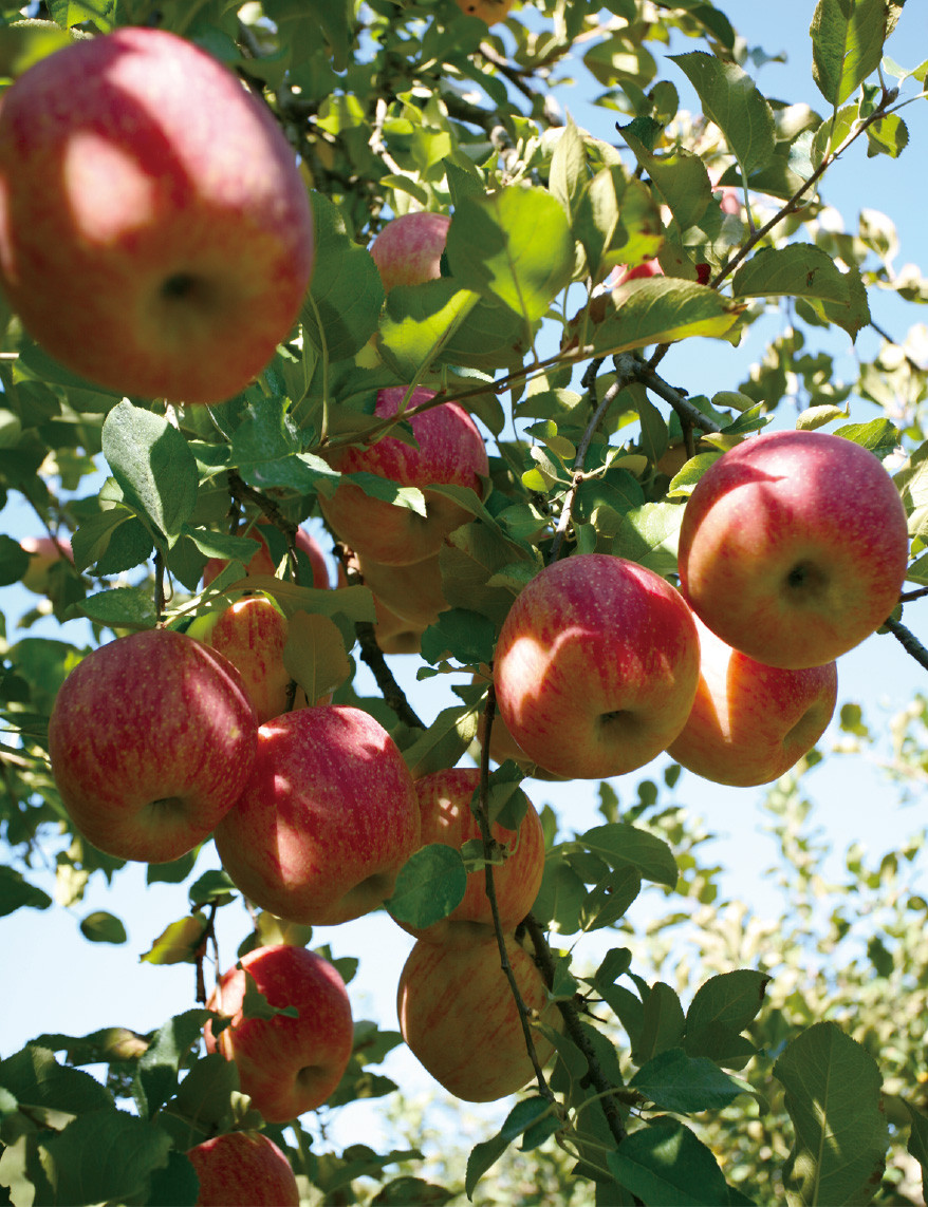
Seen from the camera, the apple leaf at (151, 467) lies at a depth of 22.1 in.
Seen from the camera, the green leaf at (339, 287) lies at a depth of 21.5 in.
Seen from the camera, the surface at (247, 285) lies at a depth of 15.1 in.
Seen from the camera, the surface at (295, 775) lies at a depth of 23.2 in.
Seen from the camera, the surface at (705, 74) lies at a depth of 23.5 in.
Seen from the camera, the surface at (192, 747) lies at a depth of 21.5 in.
